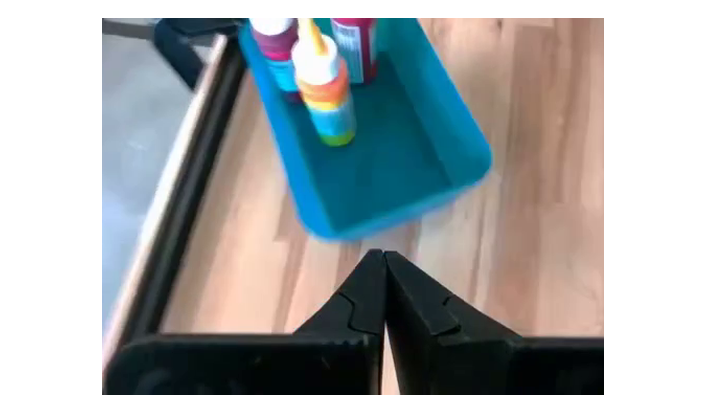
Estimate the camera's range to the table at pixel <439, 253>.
261 millimeters

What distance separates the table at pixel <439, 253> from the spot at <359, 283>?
194 millimeters

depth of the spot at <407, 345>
78 millimeters

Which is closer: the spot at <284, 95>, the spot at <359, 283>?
the spot at <359, 283>

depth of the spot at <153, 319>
261 millimeters

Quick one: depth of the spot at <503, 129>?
286 millimeters

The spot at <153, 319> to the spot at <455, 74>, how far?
326 millimeters

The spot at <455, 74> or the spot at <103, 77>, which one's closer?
the spot at <455, 74>

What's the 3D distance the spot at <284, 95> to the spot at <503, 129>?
192 millimeters

